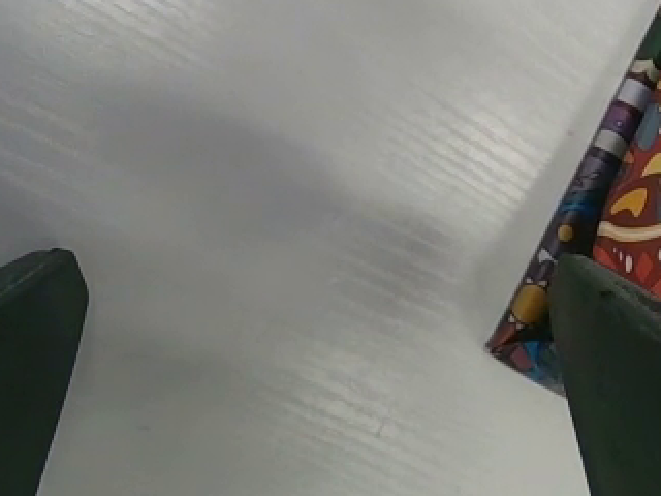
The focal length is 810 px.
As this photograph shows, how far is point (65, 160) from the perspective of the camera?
144 mm

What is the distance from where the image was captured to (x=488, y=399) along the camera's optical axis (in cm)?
20.3

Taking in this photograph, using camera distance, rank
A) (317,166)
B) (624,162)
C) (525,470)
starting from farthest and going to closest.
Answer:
(525,470) > (624,162) > (317,166)

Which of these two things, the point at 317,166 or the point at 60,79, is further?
the point at 317,166

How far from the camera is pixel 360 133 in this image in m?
0.167

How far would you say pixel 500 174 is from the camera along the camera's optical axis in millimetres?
185

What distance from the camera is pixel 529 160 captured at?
0.613 ft

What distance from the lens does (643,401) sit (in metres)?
0.106

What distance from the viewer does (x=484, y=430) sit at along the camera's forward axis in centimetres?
20.5

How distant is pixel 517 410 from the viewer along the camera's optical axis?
0.208 meters

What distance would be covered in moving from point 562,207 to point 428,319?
4.2 centimetres

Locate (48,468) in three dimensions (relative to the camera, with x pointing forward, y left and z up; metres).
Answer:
(0.161, 0.055, -0.042)

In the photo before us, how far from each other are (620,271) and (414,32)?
0.077 m

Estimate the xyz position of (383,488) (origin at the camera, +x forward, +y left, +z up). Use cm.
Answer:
(19.7, -1.3, -5.7)

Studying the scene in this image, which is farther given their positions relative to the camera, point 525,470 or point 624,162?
point 525,470

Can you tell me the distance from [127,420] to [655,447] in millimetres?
102

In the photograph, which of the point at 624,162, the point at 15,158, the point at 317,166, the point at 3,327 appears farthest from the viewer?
the point at 624,162

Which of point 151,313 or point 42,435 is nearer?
point 42,435

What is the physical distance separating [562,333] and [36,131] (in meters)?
0.100

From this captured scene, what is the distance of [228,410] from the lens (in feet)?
0.569

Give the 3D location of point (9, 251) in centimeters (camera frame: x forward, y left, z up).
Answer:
(14.5, 5.7, 0.0)

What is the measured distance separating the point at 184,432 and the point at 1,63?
0.082m

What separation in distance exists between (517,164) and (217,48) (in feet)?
0.249
